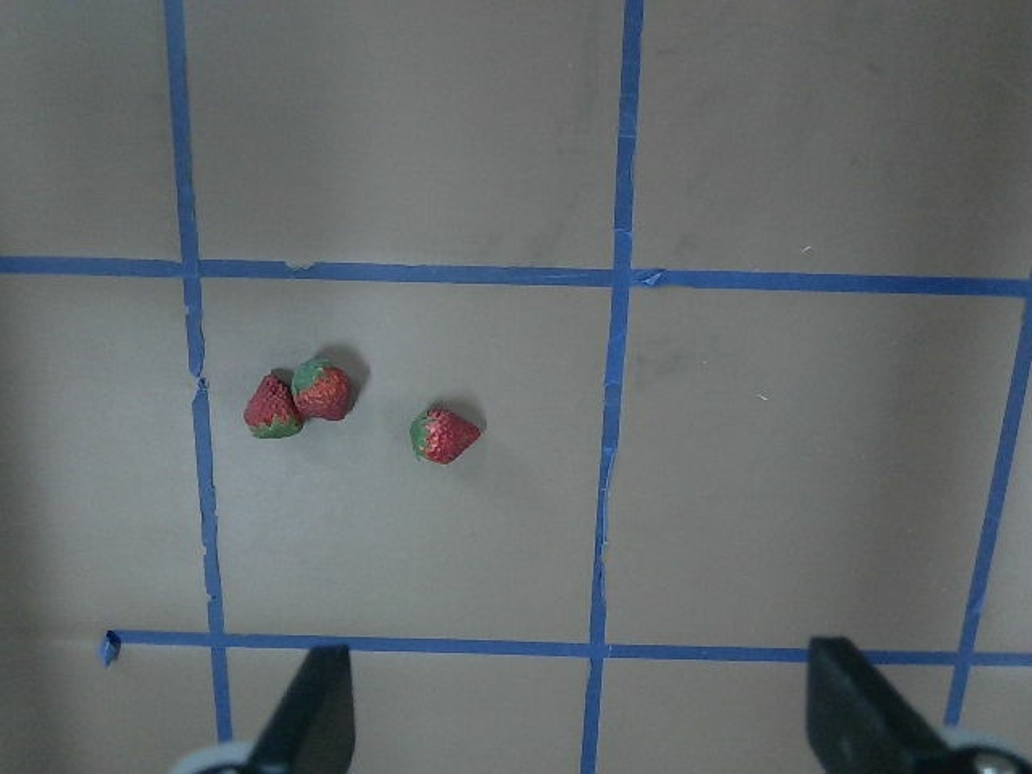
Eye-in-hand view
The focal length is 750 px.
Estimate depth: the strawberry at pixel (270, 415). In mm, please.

approximately 412 millimeters

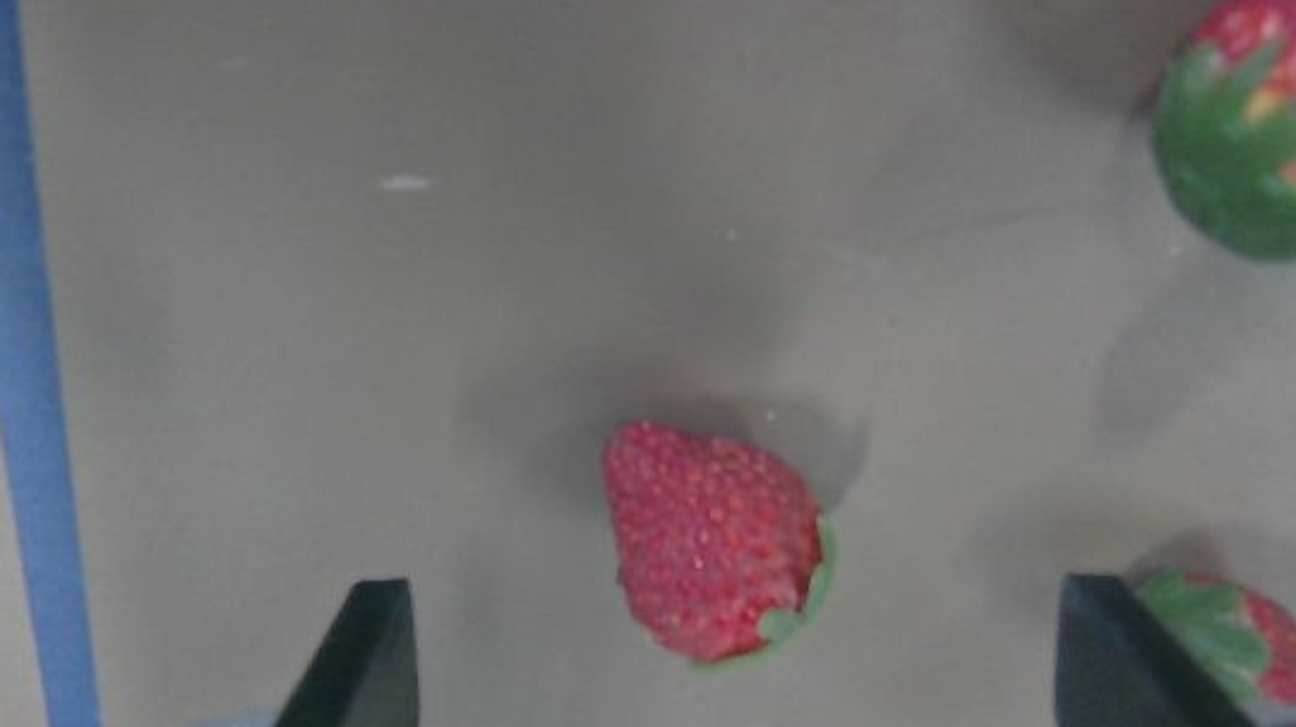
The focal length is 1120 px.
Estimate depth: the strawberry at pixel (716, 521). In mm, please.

approximately 152 millimeters

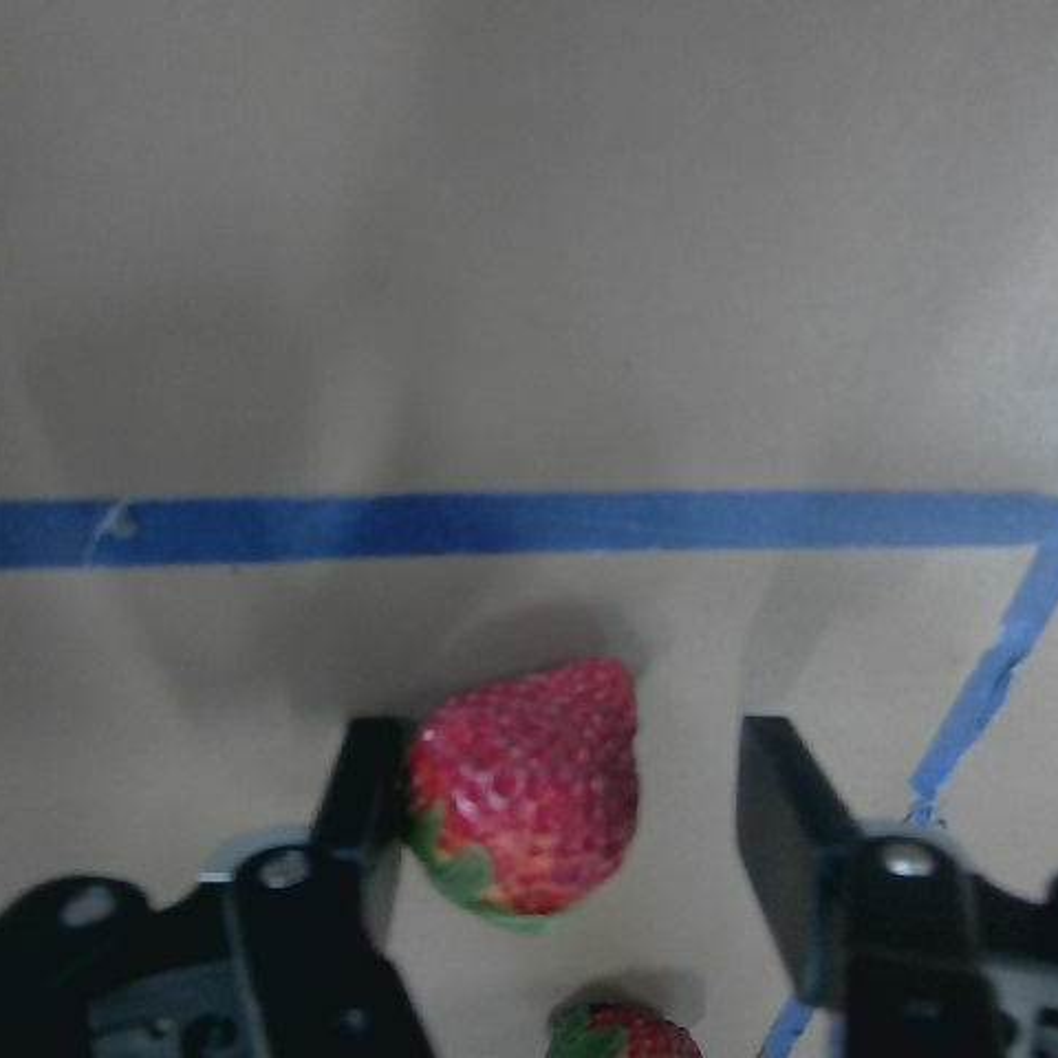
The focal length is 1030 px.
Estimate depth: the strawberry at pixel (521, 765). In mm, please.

approximately 129 millimeters

